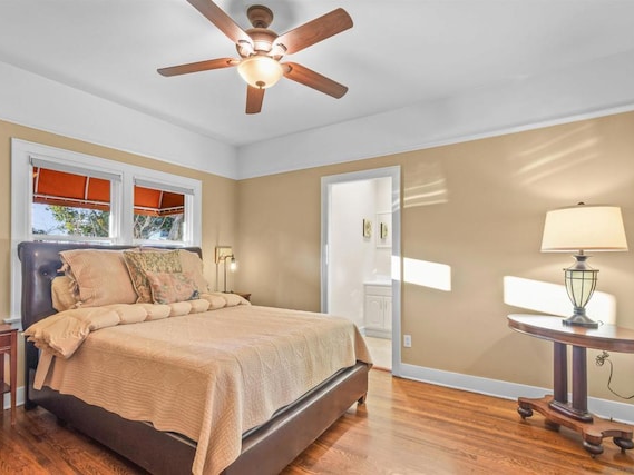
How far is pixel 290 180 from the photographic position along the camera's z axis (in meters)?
4.44

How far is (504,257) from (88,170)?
12.7 ft

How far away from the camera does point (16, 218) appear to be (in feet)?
8.90

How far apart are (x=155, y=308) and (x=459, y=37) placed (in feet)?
9.53

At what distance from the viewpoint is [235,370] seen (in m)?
1.62

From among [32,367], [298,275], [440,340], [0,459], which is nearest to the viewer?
[0,459]

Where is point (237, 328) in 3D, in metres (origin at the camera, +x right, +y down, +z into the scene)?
(-0.53, 0.60, 2.28)

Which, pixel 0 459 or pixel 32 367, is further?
pixel 32 367

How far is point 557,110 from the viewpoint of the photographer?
9.55ft

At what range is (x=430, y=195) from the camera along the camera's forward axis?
11.4ft

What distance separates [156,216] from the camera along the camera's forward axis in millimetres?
3973

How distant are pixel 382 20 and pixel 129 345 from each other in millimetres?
2495

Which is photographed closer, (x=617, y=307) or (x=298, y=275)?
(x=617, y=307)

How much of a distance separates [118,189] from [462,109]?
3476 millimetres

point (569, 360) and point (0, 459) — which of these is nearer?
point (0, 459)

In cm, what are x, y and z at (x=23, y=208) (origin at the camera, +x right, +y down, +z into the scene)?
(-240, -24, 277)

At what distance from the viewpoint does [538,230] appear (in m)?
2.95

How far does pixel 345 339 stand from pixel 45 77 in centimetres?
332

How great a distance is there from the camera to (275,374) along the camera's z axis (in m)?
1.88

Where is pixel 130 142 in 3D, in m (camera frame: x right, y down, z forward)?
(-1.95, -0.99, 3.57)

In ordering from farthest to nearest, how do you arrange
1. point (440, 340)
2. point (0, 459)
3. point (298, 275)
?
point (298, 275) > point (440, 340) > point (0, 459)

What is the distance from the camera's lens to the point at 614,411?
264 cm

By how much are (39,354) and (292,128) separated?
3275mm
